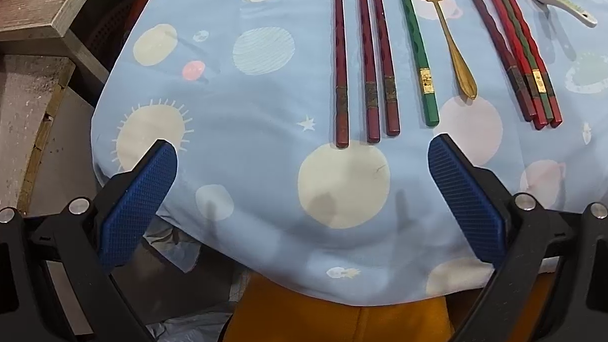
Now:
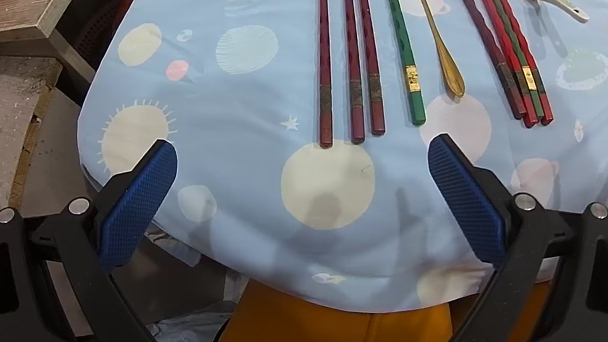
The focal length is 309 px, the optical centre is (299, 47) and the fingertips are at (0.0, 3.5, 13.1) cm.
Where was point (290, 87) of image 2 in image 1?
[306, 88]
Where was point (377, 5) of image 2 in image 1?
[391, 8]
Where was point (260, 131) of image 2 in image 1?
[274, 132]
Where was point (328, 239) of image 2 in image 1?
[344, 236]
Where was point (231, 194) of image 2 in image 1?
[245, 193]
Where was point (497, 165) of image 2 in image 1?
[503, 166]
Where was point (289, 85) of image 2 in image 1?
[305, 86]
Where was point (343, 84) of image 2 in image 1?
[359, 86]
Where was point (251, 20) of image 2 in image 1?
[267, 22]
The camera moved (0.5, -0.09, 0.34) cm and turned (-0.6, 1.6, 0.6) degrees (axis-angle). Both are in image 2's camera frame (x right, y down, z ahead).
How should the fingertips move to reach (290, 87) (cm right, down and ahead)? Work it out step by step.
In image 1: (306, 88)
Lens distortion: small
Without the rotation = (306, 88) rotated by (0.6, -1.6, -0.6) degrees = (298, 85)
Parallax in x = 298 - 290 = 8 px, too small to triangulate
Estimated depth ~ 19.9 cm
Right of the camera = (x - centre x) * depth / focal length = (290 - 299) * 19.9 / 309 = -0.6 cm
Down from the camera = (y - centre y) * depth / focal length = (87 - 47) * 19.9 / 309 = 2.6 cm
Offset = (right, down, depth) - fingertips = (-0.6, 2.6, 19.9) - (0.0, 3.5, 13.1) = (-0.6, -0.9, 6.8) cm
Between the fingers? no
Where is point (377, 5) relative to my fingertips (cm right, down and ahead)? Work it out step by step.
In image 1: (391, 8)
Lens distortion: small
Without the rotation = (391, 8) rotated by (0.6, -1.6, -0.6) degrees = (381, 4)
Parallax in x = 381 - 377 = 4 px, too small to triangulate
Estimated depth ~ 23.3 cm
Right of the camera ~ 6.0 cm
Down from the camera ~ -3.3 cm
Offset = (right, down, depth) - fingertips = (6.0, -3.3, 23.3) - (0.0, 3.5, 13.1) = (6.0, -6.8, 10.2) cm
Between the fingers? no
